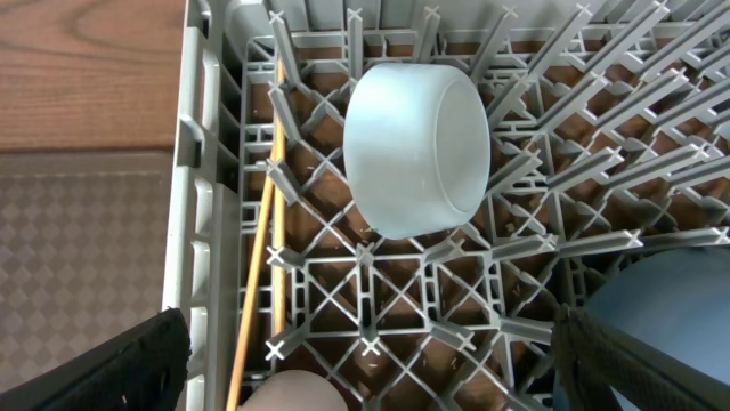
Guess how far the white bowl at 416,130 is from the lens. Roughly is fine.
Answer: approx. 0.20m
Which way must you shift to be aligned with the white bowl at 416,130: left or right?
Answer: right
